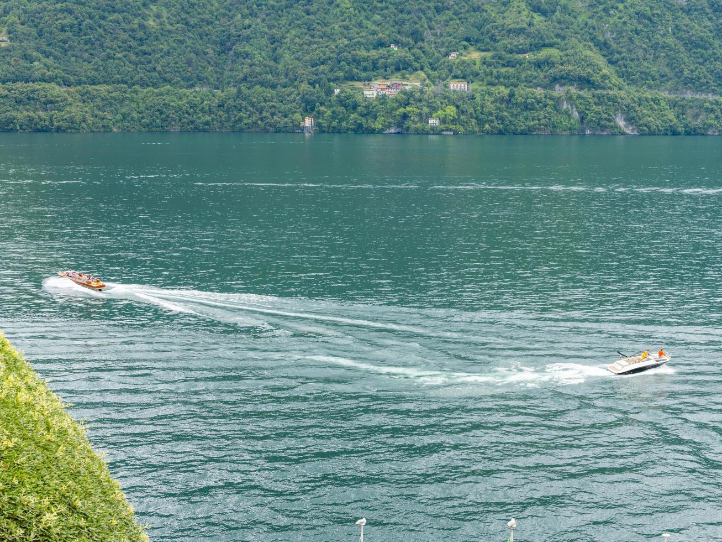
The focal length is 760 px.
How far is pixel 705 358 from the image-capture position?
248ft

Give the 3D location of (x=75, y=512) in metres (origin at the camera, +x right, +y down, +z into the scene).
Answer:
(-10.12, 8.58, 26.71)

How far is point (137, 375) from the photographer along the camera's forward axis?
6879cm

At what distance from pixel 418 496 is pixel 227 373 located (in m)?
25.9

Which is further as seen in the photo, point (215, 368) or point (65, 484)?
point (215, 368)

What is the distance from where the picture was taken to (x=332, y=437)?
58006mm

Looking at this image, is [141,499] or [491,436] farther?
[491,436]

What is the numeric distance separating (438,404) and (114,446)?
26249 mm

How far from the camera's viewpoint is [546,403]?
6484 centimetres

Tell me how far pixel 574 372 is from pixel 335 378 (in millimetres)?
22367

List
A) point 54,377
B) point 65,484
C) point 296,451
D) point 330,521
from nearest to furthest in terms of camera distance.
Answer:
point 65,484 → point 330,521 → point 296,451 → point 54,377

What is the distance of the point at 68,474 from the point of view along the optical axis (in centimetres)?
2796

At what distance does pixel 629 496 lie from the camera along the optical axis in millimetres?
51060

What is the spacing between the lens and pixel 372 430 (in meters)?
59.3

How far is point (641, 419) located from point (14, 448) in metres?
50.6

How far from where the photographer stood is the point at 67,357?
72.6 m

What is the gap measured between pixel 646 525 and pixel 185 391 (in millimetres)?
37921

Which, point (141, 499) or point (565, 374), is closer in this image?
point (141, 499)

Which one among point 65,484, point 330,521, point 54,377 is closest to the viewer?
point 65,484

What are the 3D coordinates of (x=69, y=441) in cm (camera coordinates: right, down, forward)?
(-1145, 667, 2952)

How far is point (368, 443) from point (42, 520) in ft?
113

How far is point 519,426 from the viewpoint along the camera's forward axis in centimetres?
6033

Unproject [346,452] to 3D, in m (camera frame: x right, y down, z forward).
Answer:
(-1.06, 13.34, 55.74)
